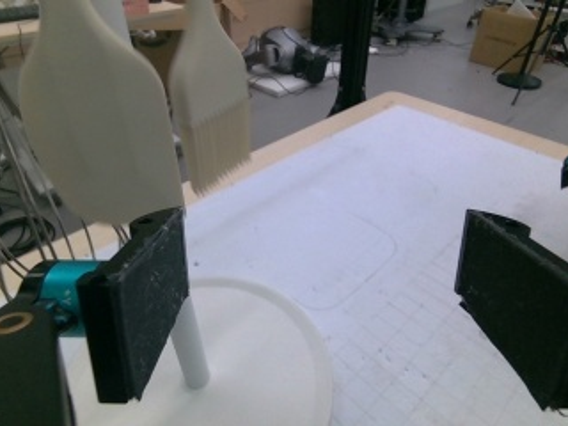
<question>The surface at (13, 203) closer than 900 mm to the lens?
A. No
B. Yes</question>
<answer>A. No</answer>
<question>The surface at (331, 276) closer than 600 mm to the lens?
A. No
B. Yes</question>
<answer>B. Yes</answer>
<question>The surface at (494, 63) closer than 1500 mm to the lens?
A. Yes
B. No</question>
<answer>B. No</answer>
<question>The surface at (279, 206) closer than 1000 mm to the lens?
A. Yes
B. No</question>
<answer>A. Yes</answer>
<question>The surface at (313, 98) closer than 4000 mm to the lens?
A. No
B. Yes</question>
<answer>B. Yes</answer>
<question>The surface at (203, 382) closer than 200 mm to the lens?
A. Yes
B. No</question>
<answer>B. No</answer>
